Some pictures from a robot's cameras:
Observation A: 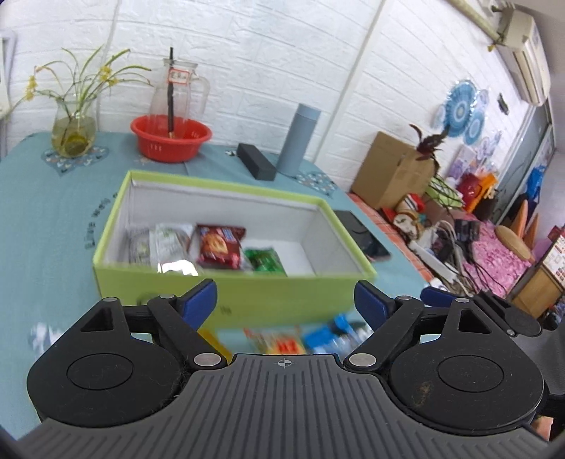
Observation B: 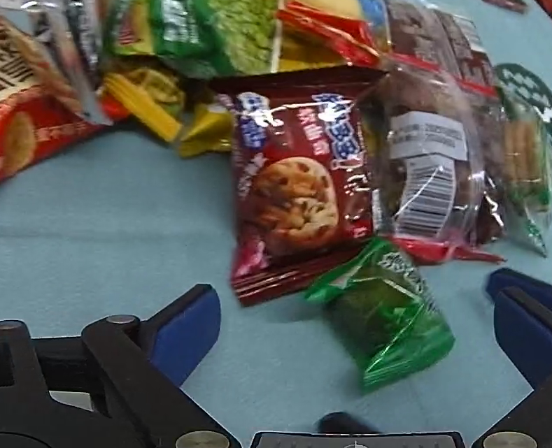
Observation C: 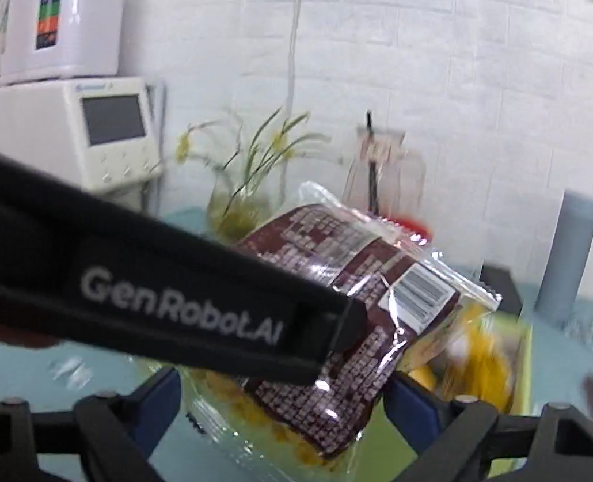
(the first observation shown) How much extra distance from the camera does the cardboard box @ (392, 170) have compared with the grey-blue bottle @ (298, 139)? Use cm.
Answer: 21.7
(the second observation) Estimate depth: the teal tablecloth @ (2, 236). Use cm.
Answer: 16.7
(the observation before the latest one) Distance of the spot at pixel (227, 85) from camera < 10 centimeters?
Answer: no
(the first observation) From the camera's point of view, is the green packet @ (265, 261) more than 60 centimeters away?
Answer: no
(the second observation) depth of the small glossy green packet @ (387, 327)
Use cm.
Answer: 16.8
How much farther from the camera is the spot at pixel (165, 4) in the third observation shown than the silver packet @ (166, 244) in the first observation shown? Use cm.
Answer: 54.5
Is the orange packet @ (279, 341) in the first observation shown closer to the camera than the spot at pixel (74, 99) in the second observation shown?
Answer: no
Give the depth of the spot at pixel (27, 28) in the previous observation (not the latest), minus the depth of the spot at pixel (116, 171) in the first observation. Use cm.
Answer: -26.2
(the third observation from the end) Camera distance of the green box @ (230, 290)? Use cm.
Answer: 21.7
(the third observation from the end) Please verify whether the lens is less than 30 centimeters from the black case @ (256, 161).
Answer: no
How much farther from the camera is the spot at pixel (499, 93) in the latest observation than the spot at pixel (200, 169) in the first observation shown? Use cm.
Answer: 9.2
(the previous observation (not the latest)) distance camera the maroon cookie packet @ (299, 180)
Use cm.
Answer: 17.9
